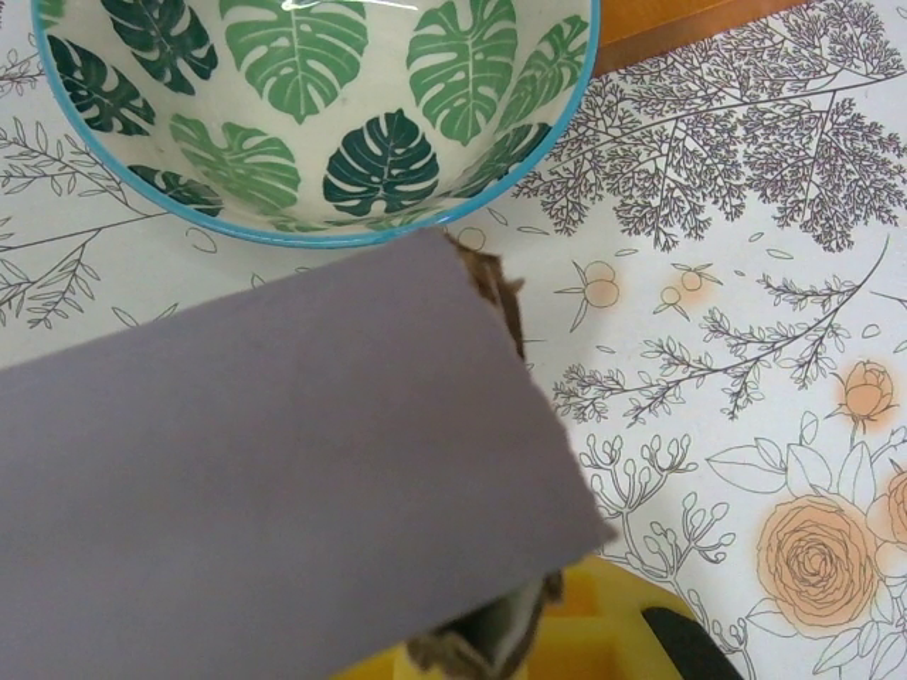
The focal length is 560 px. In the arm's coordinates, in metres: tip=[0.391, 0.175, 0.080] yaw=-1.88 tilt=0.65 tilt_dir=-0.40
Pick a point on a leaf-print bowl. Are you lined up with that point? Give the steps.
Leaf-print bowl: at (316, 123)
Where the gripper would land if lowered straight down: (446, 512)
Offset right in the picture: about -0.037 m
Offset up in the picture: about 0.112 m
Picture right, in the arm's axes = (cos(yaw), sin(yaw)) = (cos(-1.88), sin(-1.88)) = (-0.304, -0.953)
Picture up, in the arm's axes = (-sin(yaw), cos(yaw)) = (0.953, -0.304)
Move = offset right * picture right + offset up * picture up = -0.037 * (-0.304, -0.953) + 0.112 * (0.953, -0.304) = (0.118, 0.001) m
Target = tip + move = (0.391, 0.175) + (0.118, 0.001) = (0.509, 0.176) m
Length of the move = sqrt(0.118^2 + 0.001^2) = 0.118 m
Lined up (within 0.02 m)? 0.118 >= 0.02, so no
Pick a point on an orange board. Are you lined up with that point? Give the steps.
Orange board: at (641, 29)
Where the gripper would land if lowered straight down: (446, 512)
Offset right in the picture: about 0.063 m
Offset up in the picture: about 0.145 m
Picture right, in the arm's axes = (cos(yaw), sin(yaw)) = (cos(-1.88), sin(-1.88)) = (-0.304, -0.953)
Picture up, in the arm's axes = (-sin(yaw), cos(yaw)) = (0.953, -0.304)
Move = offset right * picture right + offset up * picture up = 0.063 * (-0.304, -0.953) + 0.145 * (0.953, -0.304) = (0.119, -0.104) m
Target = tip + move = (0.391, 0.175) + (0.119, -0.104) = (0.510, 0.071) m
Length of the move = sqrt(0.119^2 + (-0.104)^2) = 0.158 m
Lined up (within 0.02 m)? 0.158 >= 0.02, so no
